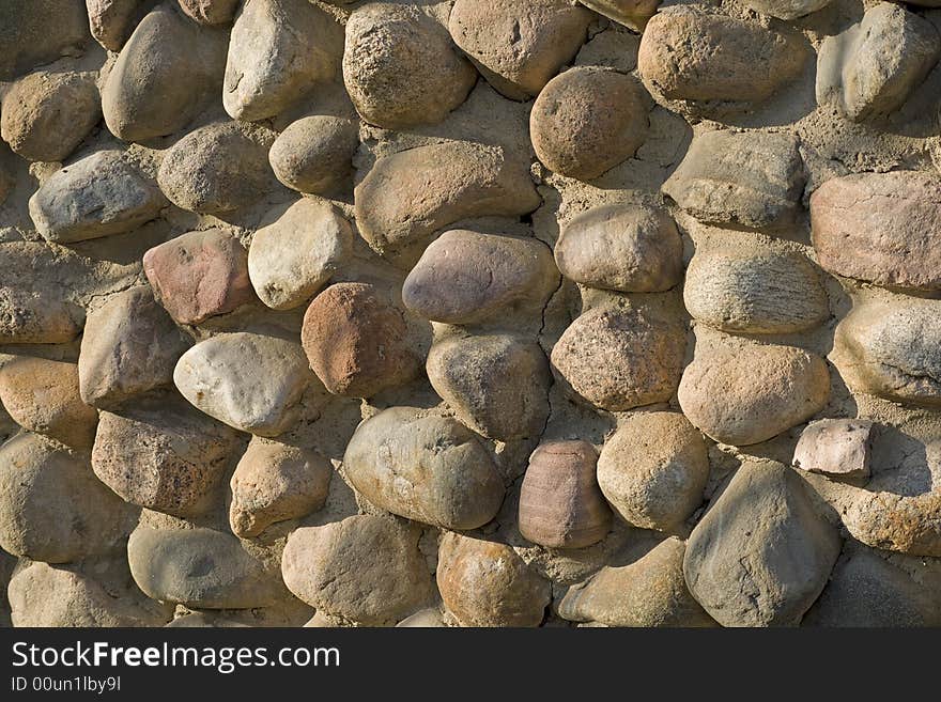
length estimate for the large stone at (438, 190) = 0.20 metres
